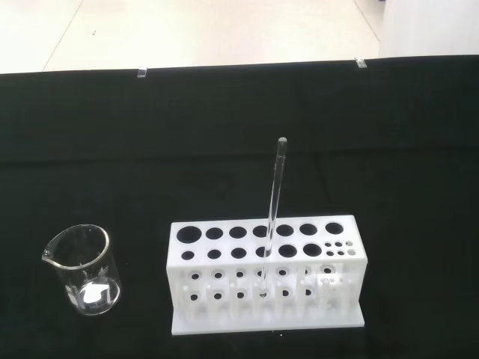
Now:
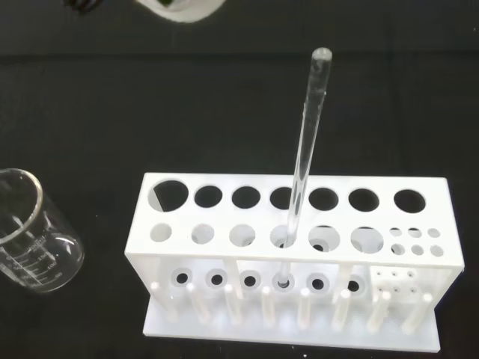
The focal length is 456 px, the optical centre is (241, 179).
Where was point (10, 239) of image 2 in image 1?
[91, 264]
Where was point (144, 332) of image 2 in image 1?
[172, 332]
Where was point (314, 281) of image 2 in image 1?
[283, 291]
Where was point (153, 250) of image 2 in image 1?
[185, 264]
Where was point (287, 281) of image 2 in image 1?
[264, 293]
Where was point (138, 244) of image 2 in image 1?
[175, 262]
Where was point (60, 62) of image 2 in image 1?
[84, 165]
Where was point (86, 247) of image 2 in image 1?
[122, 284]
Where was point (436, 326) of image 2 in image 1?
[361, 311]
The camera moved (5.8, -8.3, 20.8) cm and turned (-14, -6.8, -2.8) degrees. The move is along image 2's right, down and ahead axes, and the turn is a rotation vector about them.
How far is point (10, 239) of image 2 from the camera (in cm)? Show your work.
Same point in image 1: (91, 264)
Lens distortion: small
Corrected for the turn = (91, 264) rotated by (14, 6.8, 2.8) degrees = (150, 145)
Parallax in x = 150 − 10 = 140 px
Pixels from centre = 150 − 241 = -91 px
Depth = (focal length × move right − pixels from centre × move ahead) / parallax = (456 × 5.8 − (-91) × 20.8) / 140 = (2644.8 − (-1892.8)) / 140 = 4537.6 / 140 = 32.4 cm
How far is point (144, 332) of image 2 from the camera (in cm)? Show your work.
Same point in image 1: (172, 332)
Lens distortion: small
Corrected for the turn = (172, 332) rotated by (14, 6.8, 2.8) degrees = (225, 212)
Parallax in y = 212 − 332 = -120 px
Pixels from centre = 212 − 179 = 33 px
Depth = (focal length × move down − pixels from centre × move ahead) / parallax = (456 × (-8.3) − 33 × 20.8) / (-120) = (-3784.8 − 686.4) / (-120) = -4471.2 / (-120) = 37.3 cm
